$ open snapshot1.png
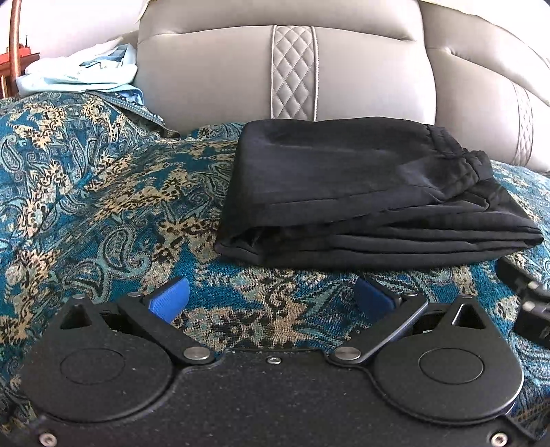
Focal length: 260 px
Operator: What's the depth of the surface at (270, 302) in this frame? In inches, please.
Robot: 6.1 inches
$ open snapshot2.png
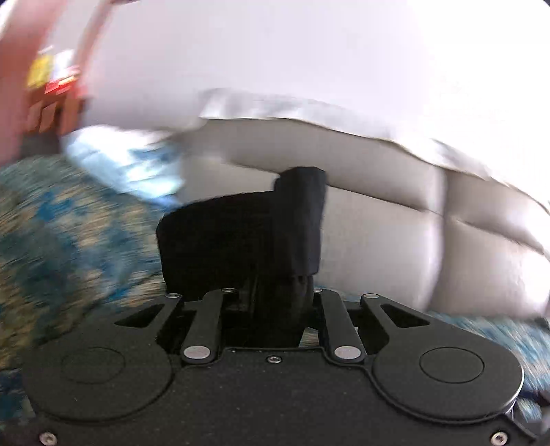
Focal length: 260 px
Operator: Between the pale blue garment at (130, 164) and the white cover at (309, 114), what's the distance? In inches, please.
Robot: 17.4 inches
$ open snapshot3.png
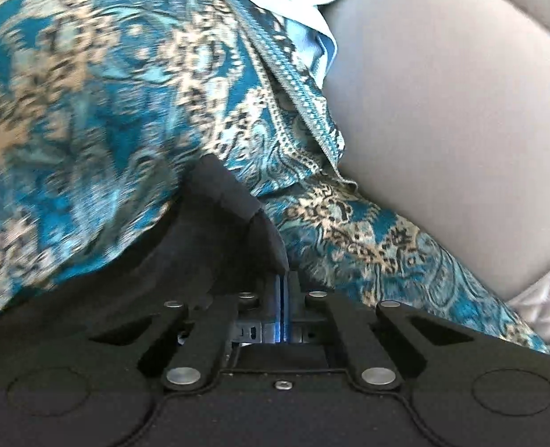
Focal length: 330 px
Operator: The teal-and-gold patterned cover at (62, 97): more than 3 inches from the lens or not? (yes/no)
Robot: Yes
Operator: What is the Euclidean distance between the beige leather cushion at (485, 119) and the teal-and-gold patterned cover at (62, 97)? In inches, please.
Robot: 12.6 inches
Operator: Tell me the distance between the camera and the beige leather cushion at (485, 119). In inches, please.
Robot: 9.3 inches
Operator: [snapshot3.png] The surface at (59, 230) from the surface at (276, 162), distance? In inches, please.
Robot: 7.7 inches
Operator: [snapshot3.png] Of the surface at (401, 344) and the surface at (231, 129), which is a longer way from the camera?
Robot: The surface at (231, 129)
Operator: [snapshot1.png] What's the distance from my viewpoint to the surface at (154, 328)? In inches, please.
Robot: 2.7 inches
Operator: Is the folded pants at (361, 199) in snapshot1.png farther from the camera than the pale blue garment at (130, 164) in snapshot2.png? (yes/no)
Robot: No
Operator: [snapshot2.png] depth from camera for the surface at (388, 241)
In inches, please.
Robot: 21.6 inches
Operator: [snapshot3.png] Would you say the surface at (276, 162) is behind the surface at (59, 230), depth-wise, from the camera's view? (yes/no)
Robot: Yes
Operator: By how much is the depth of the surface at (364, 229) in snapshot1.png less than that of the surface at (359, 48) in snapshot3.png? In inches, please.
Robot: 3.4 inches
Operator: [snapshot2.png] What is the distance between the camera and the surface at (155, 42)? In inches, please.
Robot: 32.4 inches
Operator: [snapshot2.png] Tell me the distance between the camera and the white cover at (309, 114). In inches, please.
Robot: 23.4 inches
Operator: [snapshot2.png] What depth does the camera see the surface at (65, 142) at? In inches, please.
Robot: 17.5 inches
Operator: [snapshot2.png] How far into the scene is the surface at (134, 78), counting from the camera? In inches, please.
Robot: 34.5 inches
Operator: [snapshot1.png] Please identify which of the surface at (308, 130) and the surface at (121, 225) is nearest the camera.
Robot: The surface at (121, 225)
